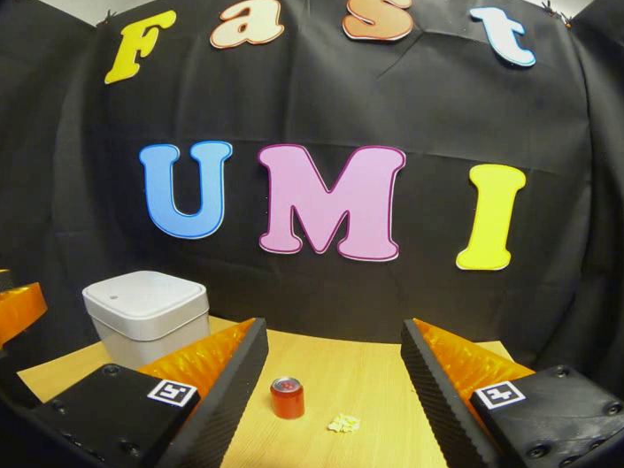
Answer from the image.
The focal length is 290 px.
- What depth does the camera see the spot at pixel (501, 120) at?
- 56.6 cm
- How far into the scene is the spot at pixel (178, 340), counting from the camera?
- 43.2 cm
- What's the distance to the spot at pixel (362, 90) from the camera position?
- 61.6 cm
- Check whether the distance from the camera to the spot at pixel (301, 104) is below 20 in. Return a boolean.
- False
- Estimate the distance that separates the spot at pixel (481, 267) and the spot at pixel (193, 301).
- 67.6 cm
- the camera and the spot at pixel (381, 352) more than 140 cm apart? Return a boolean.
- False
